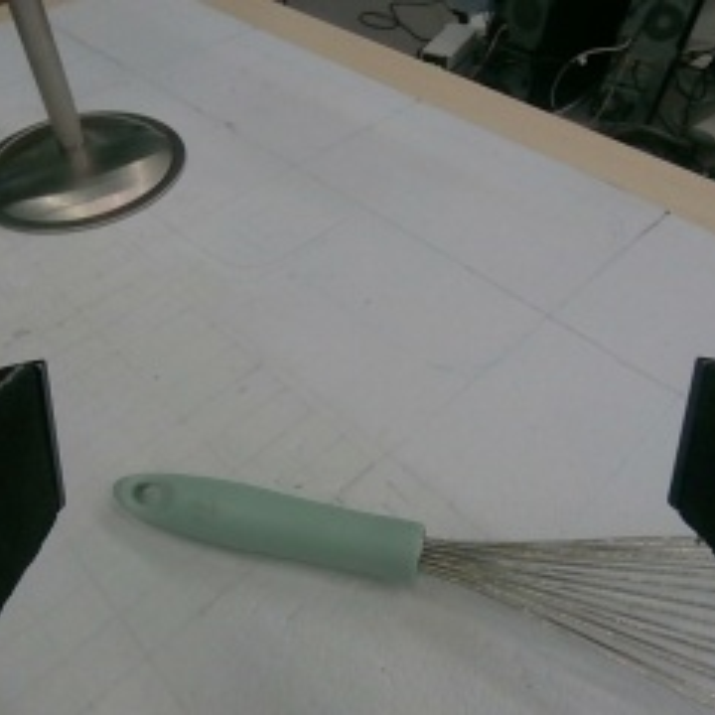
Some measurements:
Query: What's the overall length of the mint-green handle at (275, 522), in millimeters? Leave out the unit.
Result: 122
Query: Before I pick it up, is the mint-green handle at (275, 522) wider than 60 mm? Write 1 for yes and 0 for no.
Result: 0
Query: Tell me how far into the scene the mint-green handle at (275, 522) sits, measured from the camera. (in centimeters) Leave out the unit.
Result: 24.4
